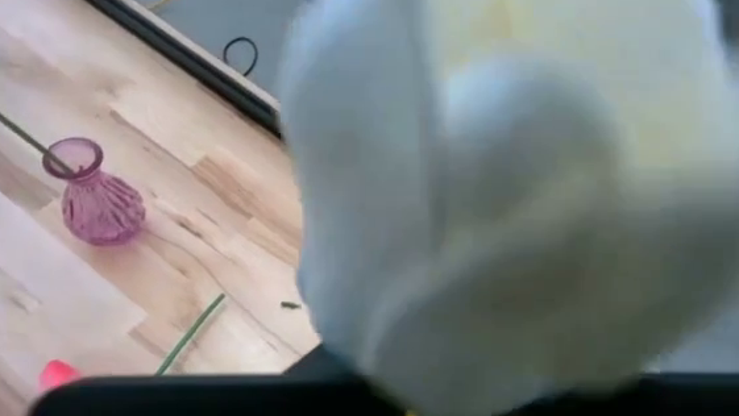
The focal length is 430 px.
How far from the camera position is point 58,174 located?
317 millimetres

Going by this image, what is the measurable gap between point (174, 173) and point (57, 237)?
118 mm

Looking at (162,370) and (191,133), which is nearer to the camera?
(162,370)

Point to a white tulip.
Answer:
(518, 173)

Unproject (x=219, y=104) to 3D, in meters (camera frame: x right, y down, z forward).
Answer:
(-0.178, -0.123, 0.520)

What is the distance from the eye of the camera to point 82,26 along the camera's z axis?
1.786 ft

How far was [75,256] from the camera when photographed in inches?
15.53

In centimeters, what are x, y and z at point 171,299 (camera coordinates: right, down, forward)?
(-17.7, 8.2, 39.0)

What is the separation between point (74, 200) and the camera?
0.350m

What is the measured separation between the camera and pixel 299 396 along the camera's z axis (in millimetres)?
39

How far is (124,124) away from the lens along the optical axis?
18.92 inches

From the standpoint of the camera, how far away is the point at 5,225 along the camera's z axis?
39.8 cm

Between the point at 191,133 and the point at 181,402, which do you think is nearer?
the point at 181,402

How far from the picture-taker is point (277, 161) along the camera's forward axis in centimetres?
49.3

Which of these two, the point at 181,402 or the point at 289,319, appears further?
the point at 289,319

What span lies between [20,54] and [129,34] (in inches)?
4.52

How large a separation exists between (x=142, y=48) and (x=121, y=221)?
281mm

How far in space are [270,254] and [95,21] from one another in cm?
39.2
